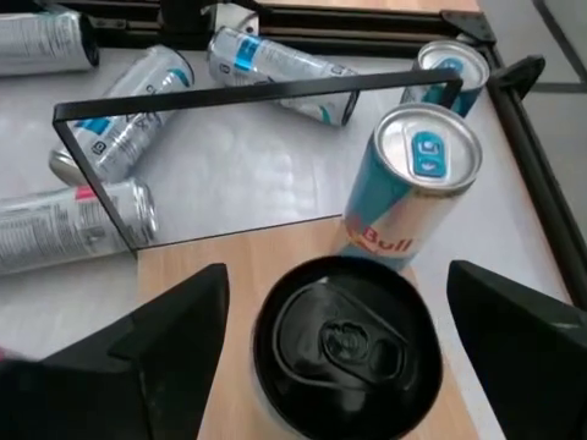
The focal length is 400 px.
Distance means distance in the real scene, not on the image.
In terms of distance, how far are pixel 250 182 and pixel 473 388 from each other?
25.6 centimetres

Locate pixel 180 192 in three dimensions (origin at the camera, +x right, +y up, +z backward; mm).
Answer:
(-105, 26, -371)

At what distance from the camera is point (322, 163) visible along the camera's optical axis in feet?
1.31

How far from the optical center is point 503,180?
0.41 m

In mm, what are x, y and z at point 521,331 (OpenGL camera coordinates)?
(44, -22, -76)

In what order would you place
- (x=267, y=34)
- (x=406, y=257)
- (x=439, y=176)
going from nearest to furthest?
(x=439, y=176) → (x=406, y=257) → (x=267, y=34)

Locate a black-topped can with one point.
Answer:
(345, 348)

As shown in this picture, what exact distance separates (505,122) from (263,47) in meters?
0.28

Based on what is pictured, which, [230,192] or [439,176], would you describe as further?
[230,192]

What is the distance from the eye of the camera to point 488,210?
38.5 centimetres

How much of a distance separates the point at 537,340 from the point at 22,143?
1.485ft

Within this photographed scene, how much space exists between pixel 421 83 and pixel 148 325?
0.19 m

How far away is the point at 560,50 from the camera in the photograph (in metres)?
1.88

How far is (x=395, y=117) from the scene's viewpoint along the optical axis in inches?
7.52

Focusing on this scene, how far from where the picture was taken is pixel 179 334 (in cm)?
7.3

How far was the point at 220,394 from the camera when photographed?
0.25m

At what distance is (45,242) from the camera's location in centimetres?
28.7

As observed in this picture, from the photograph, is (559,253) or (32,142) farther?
(32,142)
